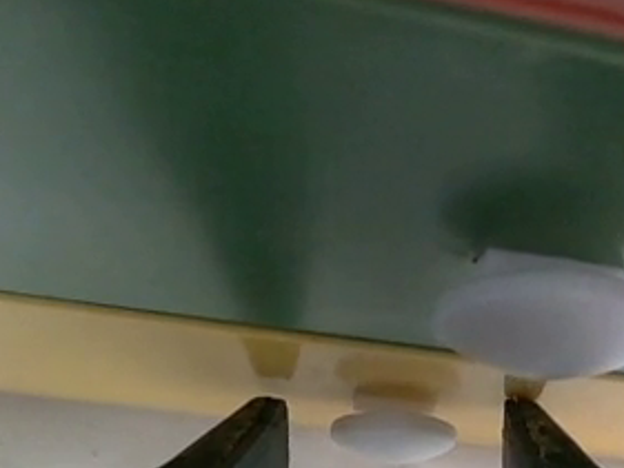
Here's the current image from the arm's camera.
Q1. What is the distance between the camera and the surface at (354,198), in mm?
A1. 77 millimeters.

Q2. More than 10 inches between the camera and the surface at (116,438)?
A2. No.

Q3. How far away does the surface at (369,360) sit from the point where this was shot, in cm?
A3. 12.2 centimeters.

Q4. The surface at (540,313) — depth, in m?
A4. 0.080 meters.

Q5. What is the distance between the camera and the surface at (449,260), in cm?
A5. 8.6 centimeters.

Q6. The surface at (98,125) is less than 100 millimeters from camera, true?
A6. Yes.

